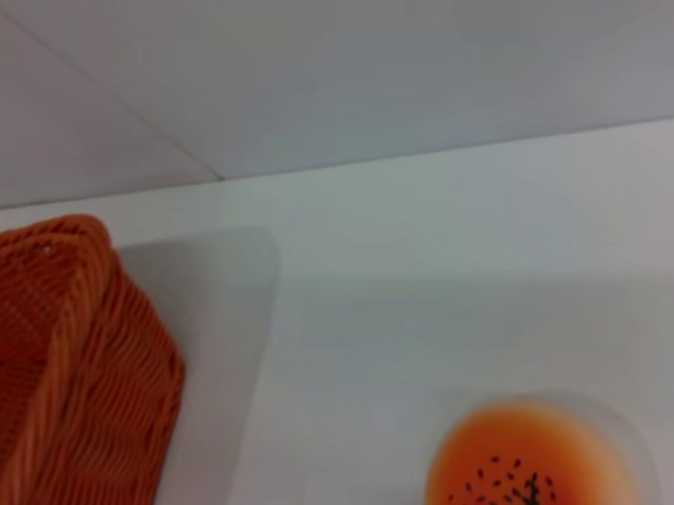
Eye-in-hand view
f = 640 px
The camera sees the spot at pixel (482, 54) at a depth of three hundred thirty-four millimetres.
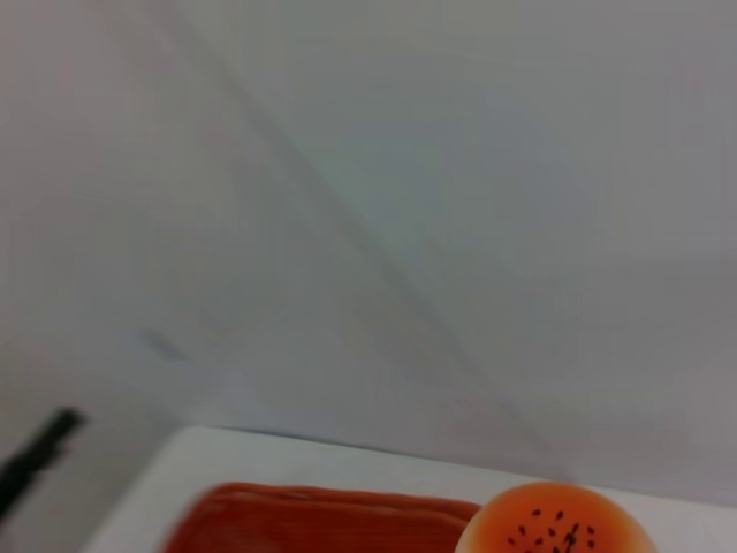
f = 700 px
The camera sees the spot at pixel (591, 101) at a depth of two hundred thirty-eight millimetres.
